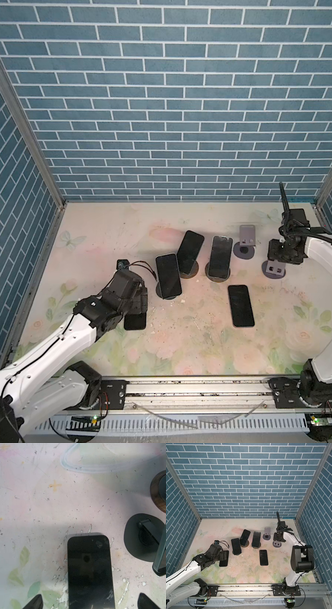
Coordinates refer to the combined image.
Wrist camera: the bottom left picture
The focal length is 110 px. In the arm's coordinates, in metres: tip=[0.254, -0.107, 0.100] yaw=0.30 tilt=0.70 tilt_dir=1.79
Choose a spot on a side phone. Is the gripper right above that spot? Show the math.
Side phone: at (89, 576)
Going straight down, the gripper lands at: (84, 582)
Offset right in the picture ≈ 0.009 m
Offset up in the picture ≈ 0.008 m
Picture right, in the arm's axes = (cos(yaw), sin(yaw)) = (cos(0.30), sin(0.30)) = (0.955, 0.296)
Picture up, in the arm's axes = (-sin(yaw), cos(yaw)) = (-0.296, 0.955)
Move = offset right × picture right + offset up × picture up = 0.009 × (0.955, 0.296) + 0.008 × (-0.296, 0.955) = (0.006, 0.010) m
Goal = tip + move = (0.254, -0.107) + (0.006, 0.010) = (0.260, -0.097) m
Length of the move = √(0.006² + 0.010²) = 0.012 m
Lined up (within 0.02 m)? 0.012 < 0.02, so yes
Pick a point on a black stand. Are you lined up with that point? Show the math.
Black stand: at (132, 536)
Going straight down, the gripper lands at: (84, 582)
Offset right in the picture ≈ 0.089 m
Offset up in the picture ≈ 0.072 m
Picture right, in the arm's axes = (cos(yaw), sin(yaw)) = (cos(0.30), sin(0.30)) = (0.955, 0.296)
Picture up, in the arm's axes = (-sin(yaw), cos(yaw)) = (-0.296, 0.955)
Move = offset right × picture right + offset up × picture up = 0.089 × (0.955, 0.296) + 0.072 × (-0.296, 0.955) = (0.064, 0.095) m
Goal = tip + move = (0.254, -0.107) + (0.064, 0.095) = (0.318, -0.012) m
Length of the move = √(0.064² + 0.095²) = 0.115 m
Lined up (within 0.02 m)? 0.115 ≥ 0.02, so no
